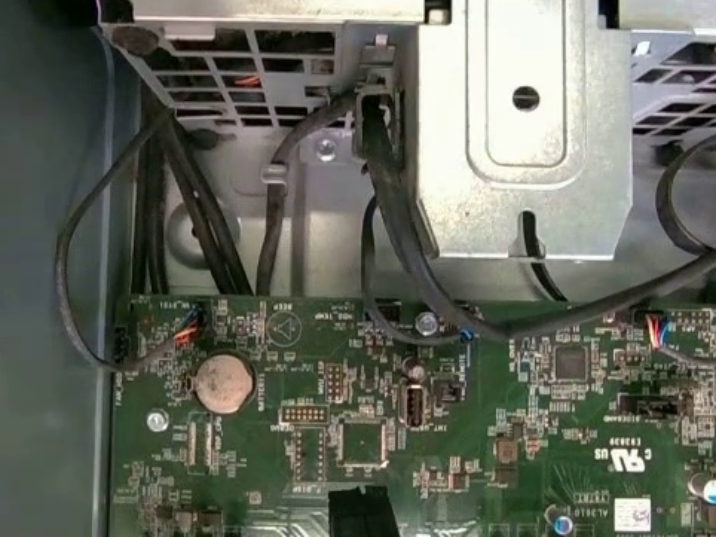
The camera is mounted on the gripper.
I'd like to know the distance between pixel (343, 150) and the metal drive cage at pixel (525, 70). The distance is about 0.101 meters.
Find the depth of the metal drive cage at pixel (525, 70). Estimated at 0.133 meters.
Determine the distance from pixel (645, 405) to pixel (309, 261). Approximately 0.129 meters.
How far does pixel (332, 219) lie from the point of view of this shot? 0.225 meters.
distance from camera to pixel (343, 150)? Roughly 0.224 meters from the viewpoint.
